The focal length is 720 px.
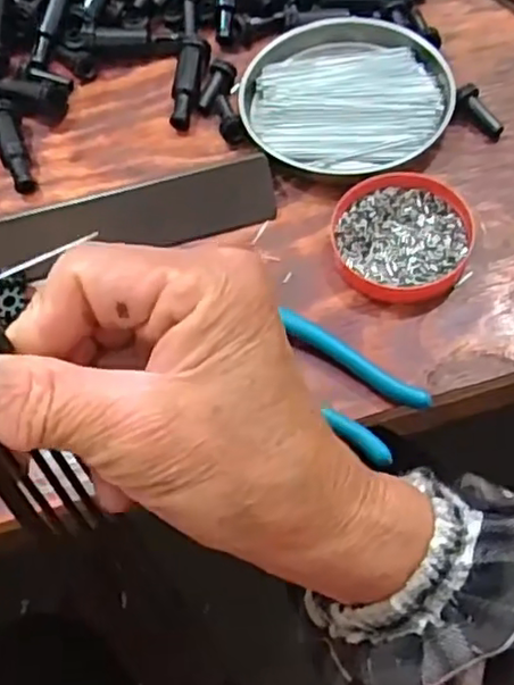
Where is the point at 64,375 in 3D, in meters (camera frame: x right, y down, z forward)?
(-0.050, 0.009, 0.191)

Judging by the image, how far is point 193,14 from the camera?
20.79 inches

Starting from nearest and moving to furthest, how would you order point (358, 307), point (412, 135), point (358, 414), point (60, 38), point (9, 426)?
1. point (9, 426)
2. point (358, 414)
3. point (358, 307)
4. point (412, 135)
5. point (60, 38)

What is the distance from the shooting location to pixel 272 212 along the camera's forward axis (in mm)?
448

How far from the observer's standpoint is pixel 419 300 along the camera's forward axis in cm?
41.0

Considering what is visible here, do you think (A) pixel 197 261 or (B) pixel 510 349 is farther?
(B) pixel 510 349

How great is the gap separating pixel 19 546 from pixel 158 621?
0.413 ft

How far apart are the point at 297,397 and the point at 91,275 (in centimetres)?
6.4

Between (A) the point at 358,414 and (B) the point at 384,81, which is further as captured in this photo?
(B) the point at 384,81

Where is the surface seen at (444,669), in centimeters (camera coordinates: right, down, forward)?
(5.3, 9.3, 20.0)

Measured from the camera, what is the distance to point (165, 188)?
0.432 meters

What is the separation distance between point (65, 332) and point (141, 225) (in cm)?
24.3

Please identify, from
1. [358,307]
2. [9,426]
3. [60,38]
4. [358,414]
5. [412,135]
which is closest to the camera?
[9,426]

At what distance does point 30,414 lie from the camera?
0.615ft

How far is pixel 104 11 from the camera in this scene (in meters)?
0.534

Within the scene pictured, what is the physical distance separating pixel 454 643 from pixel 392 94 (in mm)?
375

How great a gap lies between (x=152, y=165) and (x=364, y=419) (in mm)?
224

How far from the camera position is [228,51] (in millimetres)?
525

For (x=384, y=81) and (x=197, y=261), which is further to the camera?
(x=384, y=81)

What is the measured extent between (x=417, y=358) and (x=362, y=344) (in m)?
0.031

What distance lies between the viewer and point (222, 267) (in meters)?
0.195

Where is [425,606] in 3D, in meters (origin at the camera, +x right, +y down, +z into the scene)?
(0.051, 0.080, 0.216)

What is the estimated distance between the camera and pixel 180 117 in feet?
1.588
